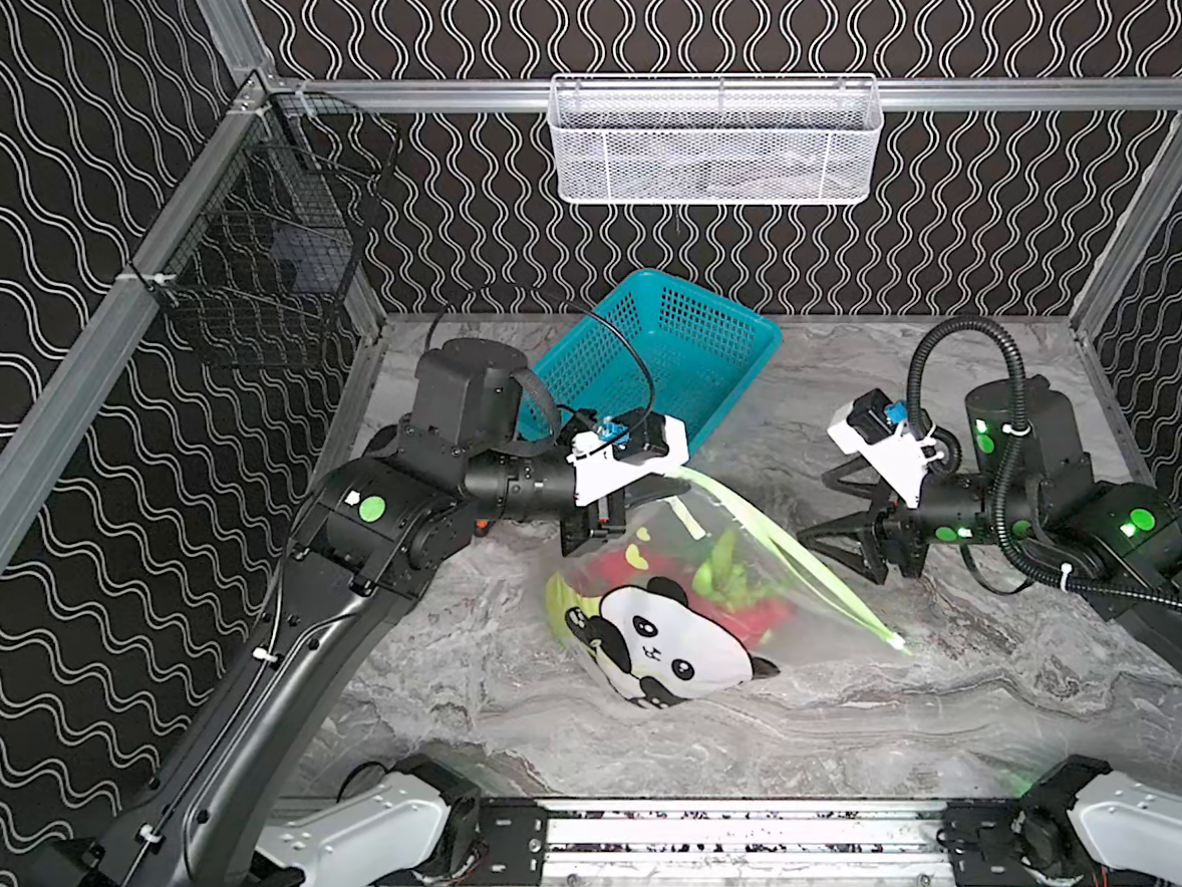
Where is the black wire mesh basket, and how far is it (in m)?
(255, 269), 0.955 m
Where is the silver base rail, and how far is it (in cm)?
(526, 850), 75.5 cm
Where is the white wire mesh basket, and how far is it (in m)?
(716, 139), 1.043 m
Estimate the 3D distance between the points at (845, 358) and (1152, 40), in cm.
56.0
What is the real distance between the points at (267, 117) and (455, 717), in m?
0.747
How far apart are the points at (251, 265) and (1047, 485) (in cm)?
94.7
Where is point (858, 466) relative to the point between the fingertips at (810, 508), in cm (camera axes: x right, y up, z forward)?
4.2, 3.9, -0.6
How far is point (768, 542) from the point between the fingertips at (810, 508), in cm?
7.1
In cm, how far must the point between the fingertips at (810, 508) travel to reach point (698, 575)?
11.7
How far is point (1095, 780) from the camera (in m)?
0.661
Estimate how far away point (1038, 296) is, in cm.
123.7
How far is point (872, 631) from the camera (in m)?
0.662
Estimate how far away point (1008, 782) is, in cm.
80.2
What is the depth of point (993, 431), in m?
0.528
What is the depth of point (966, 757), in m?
0.821
